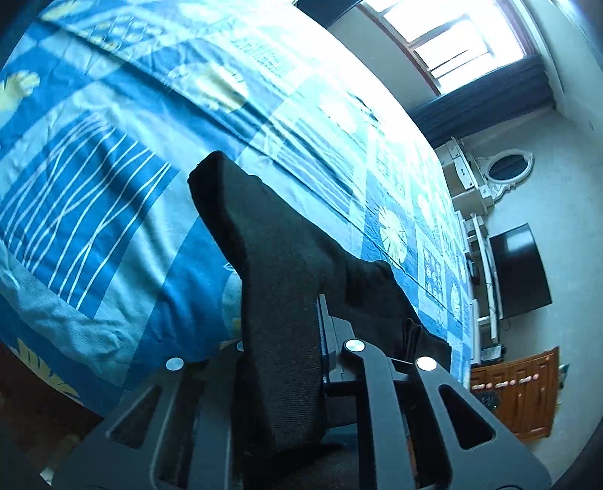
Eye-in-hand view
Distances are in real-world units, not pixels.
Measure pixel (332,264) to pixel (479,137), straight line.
about 3606 millimeters
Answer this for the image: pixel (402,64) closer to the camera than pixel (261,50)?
nope
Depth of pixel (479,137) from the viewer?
about 2320 millimeters
